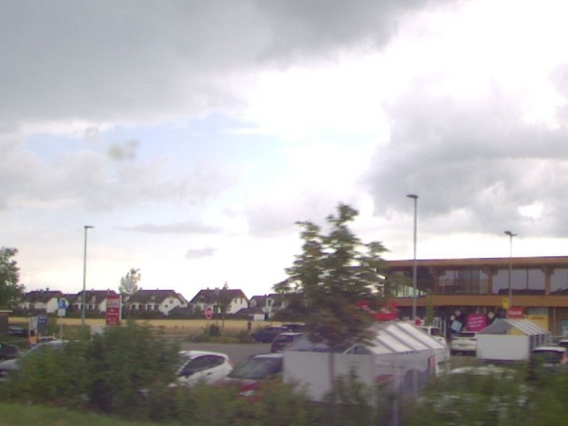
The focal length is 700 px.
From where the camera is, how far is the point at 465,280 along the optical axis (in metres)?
74.1

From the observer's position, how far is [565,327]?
203 feet

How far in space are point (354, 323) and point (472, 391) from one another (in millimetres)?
3283

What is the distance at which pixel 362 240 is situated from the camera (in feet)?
45.8

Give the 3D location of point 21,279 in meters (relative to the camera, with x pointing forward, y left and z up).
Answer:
(56.45, 20.99, -5.15)

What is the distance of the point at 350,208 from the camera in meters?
14.2

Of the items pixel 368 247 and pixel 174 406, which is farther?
pixel 368 247

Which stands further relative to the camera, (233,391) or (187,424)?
(233,391)

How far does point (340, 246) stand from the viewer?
13240 mm

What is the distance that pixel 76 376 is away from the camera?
14535mm

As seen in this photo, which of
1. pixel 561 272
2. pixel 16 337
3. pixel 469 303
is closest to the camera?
pixel 16 337

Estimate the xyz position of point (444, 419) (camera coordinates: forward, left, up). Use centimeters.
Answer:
(1018, -238, -294)

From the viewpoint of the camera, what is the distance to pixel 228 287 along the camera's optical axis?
259 ft

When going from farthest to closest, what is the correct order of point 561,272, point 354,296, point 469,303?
point 561,272, point 469,303, point 354,296

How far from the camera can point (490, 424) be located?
10.2 meters

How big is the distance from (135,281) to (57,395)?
53.2 meters

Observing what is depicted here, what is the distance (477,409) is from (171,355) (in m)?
6.09

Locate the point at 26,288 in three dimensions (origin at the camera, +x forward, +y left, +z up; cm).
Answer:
(5730, 2091, -597)

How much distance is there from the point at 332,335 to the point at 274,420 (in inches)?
92.7

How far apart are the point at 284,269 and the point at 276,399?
236 centimetres

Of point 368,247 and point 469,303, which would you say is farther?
point 469,303

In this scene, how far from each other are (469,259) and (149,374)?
204ft

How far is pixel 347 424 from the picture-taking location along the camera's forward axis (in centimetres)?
1110
